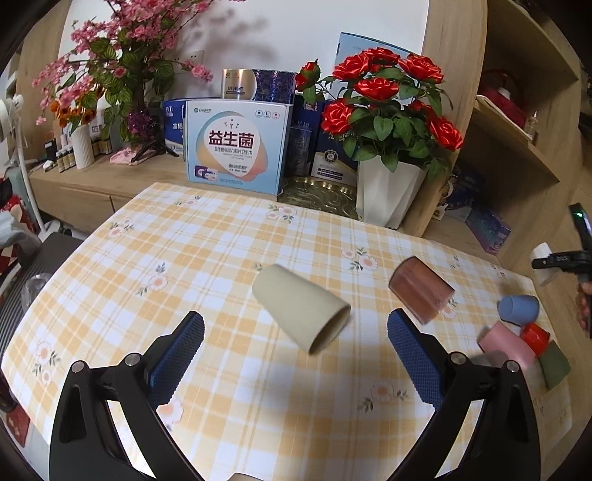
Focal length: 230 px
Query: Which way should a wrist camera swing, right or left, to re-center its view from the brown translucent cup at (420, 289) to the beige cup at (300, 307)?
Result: left
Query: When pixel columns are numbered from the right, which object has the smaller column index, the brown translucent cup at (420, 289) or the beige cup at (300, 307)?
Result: the brown translucent cup
